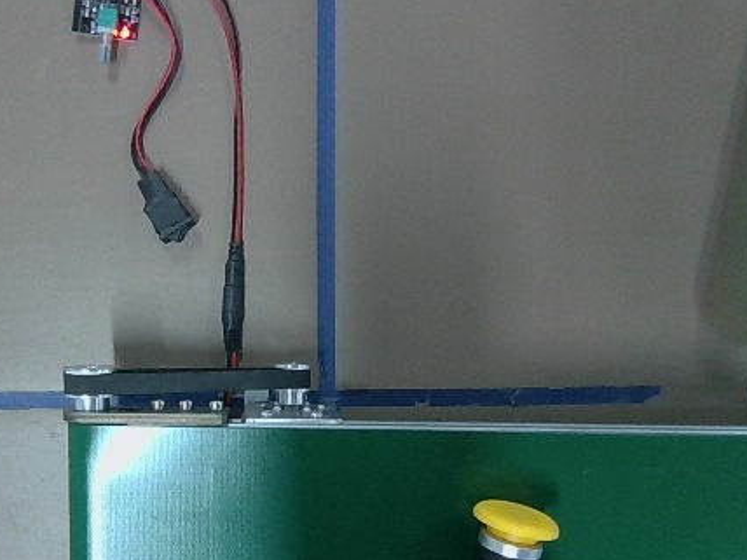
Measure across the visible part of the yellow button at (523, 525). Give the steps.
Real size ≈ 3.9 cm
Edge pixels: (473, 509), (557, 537)
Size in the image = √((557 − 473)² + (537 − 509)²) = 89 px
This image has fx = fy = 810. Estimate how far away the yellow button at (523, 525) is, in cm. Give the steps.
Distance from the camera = focal length × real size ÷ size in the image = 810 × 3.9 ÷ 89 = 35.5 cm
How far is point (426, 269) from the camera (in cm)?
44.8
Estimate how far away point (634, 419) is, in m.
0.453
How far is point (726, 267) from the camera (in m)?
0.443
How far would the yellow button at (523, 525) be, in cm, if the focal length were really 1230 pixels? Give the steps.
Distance from the camera = focal length × real size ÷ size in the image = 1230 × 3.9 ÷ 89 = 53.9 cm
